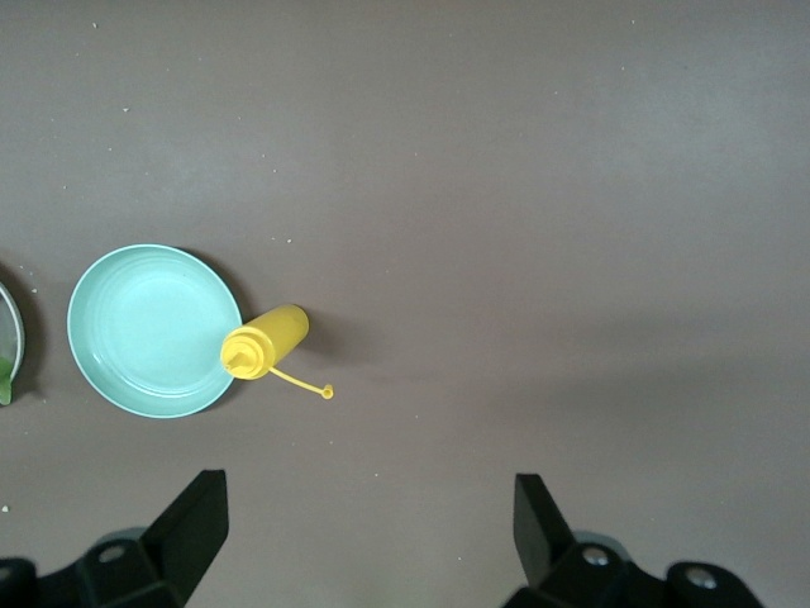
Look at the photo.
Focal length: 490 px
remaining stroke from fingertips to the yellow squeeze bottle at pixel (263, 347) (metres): 0.252
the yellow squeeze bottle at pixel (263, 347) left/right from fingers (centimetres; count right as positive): -10.9
